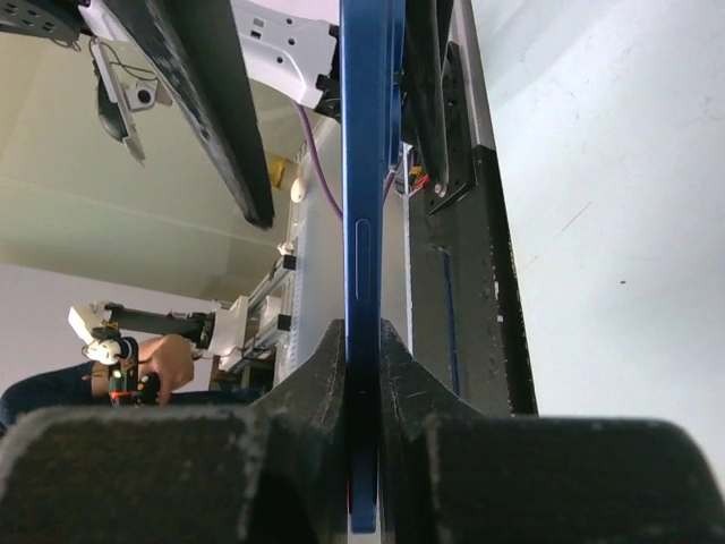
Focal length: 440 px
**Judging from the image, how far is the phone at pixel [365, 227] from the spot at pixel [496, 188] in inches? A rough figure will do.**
About 13 in.

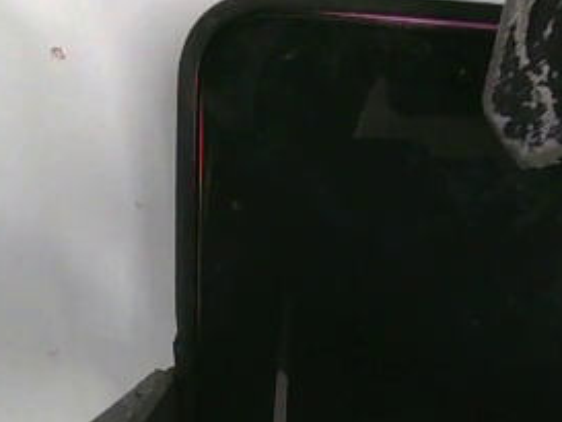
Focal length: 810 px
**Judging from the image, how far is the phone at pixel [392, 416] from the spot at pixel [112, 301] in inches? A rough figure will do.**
About 2 in.

